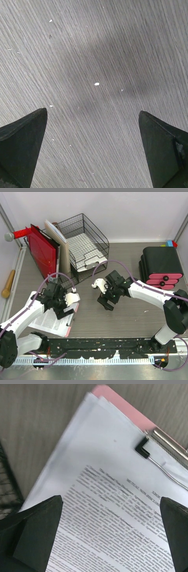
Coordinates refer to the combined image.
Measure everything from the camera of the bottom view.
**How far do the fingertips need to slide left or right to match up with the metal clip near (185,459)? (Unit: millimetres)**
right 74

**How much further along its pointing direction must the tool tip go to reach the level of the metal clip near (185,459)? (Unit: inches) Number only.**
1.5

